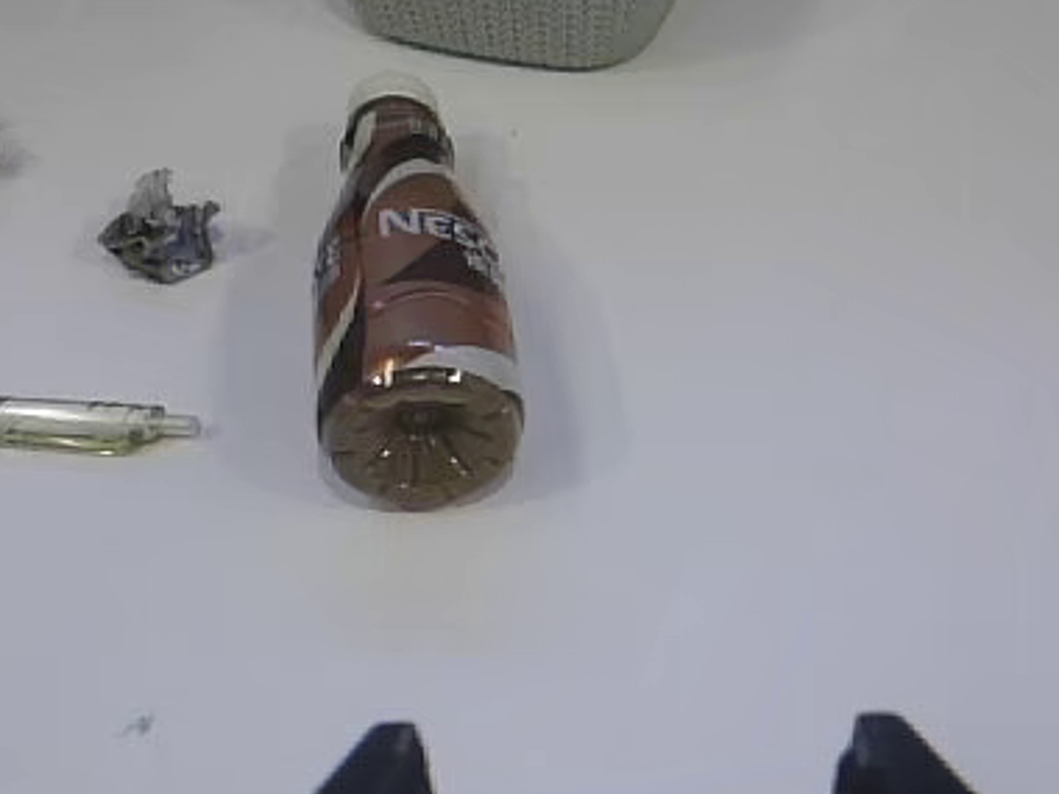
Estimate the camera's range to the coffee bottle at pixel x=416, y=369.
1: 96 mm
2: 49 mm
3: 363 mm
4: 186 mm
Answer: 3: 363 mm
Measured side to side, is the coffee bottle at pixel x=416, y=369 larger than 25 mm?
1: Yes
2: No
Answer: 1: Yes
